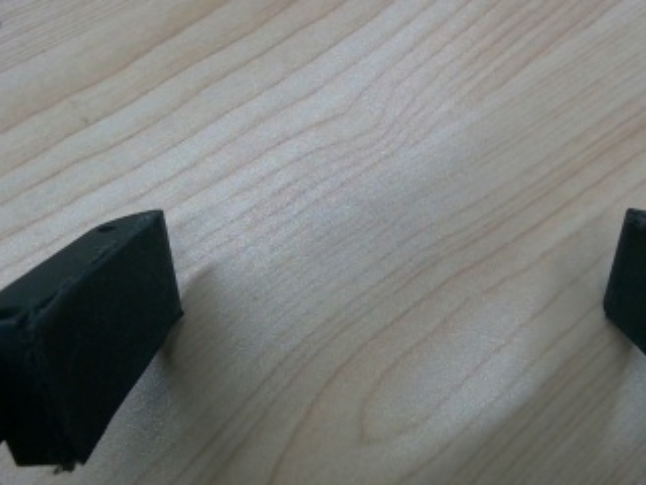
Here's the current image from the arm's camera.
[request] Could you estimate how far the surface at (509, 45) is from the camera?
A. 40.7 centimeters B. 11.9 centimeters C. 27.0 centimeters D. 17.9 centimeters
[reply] B.
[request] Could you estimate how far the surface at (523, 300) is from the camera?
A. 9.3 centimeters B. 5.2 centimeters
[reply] A.
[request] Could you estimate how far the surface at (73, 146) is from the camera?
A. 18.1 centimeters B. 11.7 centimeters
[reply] B.
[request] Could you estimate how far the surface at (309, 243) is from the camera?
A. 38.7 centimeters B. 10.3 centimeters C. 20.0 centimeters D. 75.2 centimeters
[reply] B.
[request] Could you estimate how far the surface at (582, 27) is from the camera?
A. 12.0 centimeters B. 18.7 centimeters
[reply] A.
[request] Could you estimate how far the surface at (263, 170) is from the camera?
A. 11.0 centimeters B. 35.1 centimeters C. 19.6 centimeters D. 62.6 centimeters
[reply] A.
